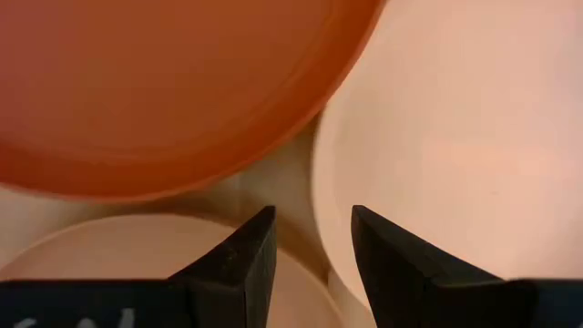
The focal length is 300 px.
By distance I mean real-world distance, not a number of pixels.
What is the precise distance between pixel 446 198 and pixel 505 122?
0.141 feet

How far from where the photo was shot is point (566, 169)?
14.4 centimetres

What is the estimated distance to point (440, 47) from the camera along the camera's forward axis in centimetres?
12.3

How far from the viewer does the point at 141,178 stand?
0.12 metres

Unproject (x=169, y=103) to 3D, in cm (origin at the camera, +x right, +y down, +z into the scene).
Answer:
(-4.8, -2.5, 11.7)

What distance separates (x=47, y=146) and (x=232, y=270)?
0.344 ft

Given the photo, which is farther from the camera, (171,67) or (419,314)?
(171,67)

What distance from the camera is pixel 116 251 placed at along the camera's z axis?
0.14 meters

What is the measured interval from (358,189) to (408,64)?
0.06m

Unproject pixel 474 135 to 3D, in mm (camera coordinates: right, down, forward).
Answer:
(84, -14, 135)

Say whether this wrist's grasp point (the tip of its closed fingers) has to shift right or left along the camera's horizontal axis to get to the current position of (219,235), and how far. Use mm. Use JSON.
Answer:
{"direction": "left", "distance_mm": 43}

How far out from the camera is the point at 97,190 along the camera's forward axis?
111 mm

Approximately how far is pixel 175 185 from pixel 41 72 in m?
0.07

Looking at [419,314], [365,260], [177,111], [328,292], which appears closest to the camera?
[419,314]

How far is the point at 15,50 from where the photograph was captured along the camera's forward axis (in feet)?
0.36

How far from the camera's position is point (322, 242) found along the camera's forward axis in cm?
13.8

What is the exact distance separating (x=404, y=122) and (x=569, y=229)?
11.1 centimetres

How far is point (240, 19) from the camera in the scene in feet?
0.36

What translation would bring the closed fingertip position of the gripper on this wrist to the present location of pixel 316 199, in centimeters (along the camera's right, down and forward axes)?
(0.1, -0.3, 2.5)

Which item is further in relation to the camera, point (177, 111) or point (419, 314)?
point (177, 111)

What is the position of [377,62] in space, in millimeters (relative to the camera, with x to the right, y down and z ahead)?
(36, -43, 123)

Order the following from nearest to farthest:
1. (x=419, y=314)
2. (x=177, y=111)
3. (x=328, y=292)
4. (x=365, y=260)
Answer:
(x=419, y=314) < (x=365, y=260) < (x=177, y=111) < (x=328, y=292)

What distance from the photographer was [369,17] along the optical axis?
0.329 feet

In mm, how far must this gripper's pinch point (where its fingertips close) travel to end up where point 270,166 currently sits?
36

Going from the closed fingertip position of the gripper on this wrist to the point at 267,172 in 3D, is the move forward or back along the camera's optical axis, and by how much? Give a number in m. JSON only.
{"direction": "forward", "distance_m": 0.025}

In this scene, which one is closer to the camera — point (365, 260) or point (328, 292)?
point (365, 260)

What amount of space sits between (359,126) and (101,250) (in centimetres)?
13.0
